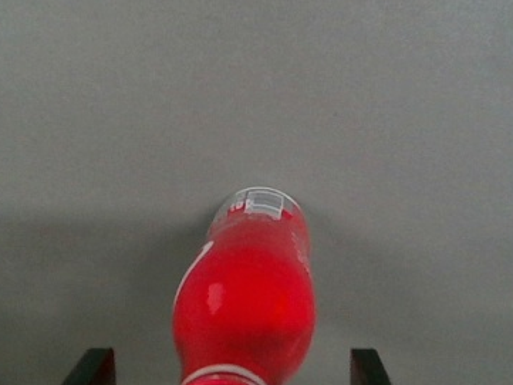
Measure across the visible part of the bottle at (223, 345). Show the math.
True size: about 4.3 cm
Edges: (173, 331), (297, 367)
Size in pixels = sqrt((297 - 173)^2 + (367 - 331)^2) = 129 px
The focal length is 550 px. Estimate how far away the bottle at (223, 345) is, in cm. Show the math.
Distance from the camera = focal length * true size / size in pixels = 550 * 4.3 / 129 = 18.3 cm
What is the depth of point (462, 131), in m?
0.289
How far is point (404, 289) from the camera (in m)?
0.307
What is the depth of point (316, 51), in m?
0.282
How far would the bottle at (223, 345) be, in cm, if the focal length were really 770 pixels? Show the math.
Distance from the camera = focal length * true size / size in pixels = 770 * 4.3 / 129 = 25.7 cm
